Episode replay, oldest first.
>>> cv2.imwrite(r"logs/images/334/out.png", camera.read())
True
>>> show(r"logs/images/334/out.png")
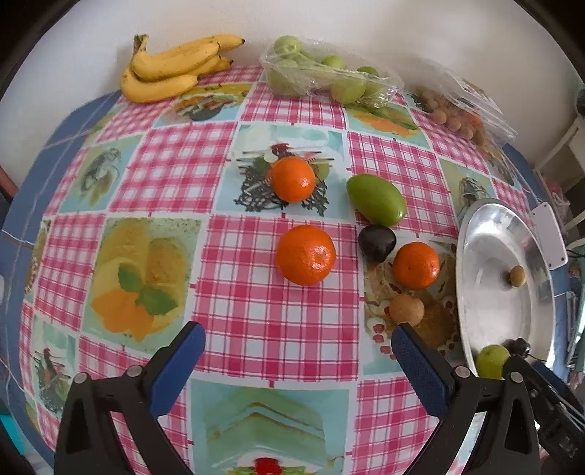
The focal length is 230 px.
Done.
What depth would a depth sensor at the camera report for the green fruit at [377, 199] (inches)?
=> 6.4
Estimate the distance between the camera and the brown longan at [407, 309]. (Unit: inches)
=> 5.6
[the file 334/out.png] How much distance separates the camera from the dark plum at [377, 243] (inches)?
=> 6.3
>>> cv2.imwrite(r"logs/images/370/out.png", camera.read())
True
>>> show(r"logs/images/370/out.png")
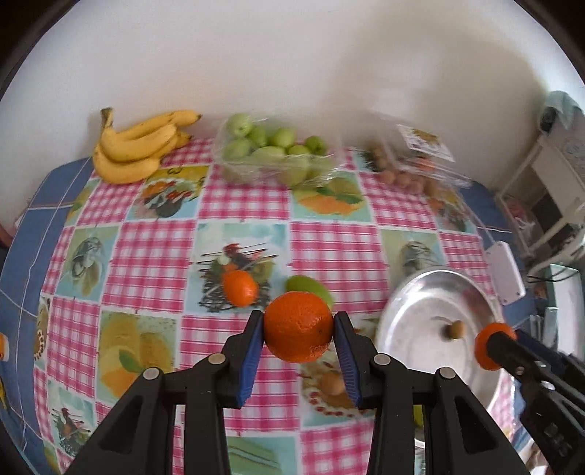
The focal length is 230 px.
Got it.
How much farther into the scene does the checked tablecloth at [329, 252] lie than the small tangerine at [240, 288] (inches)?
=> 2.6
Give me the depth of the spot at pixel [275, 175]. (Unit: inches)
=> 11.6
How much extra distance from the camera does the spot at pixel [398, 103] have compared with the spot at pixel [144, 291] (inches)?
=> 3.8
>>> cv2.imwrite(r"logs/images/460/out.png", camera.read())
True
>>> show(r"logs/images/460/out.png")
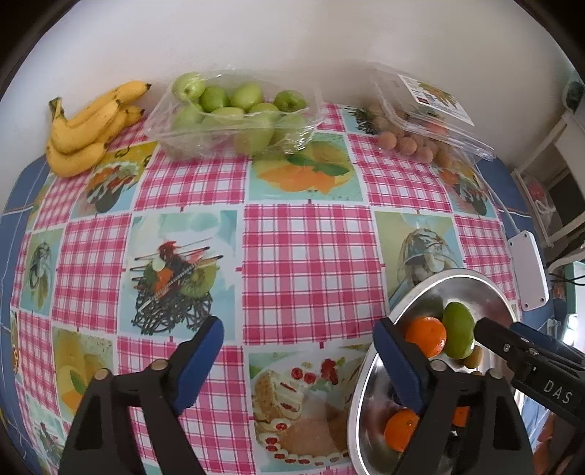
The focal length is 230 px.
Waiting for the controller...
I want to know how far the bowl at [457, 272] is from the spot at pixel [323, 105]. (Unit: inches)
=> 8.4
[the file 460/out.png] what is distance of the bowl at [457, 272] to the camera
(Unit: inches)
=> 6.7
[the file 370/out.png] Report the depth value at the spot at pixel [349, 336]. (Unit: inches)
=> 3.8
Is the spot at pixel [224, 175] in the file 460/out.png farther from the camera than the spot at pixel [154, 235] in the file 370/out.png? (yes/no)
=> No.
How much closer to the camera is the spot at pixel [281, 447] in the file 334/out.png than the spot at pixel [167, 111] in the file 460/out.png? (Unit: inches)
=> 2.6
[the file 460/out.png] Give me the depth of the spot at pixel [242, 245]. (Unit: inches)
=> 7.6
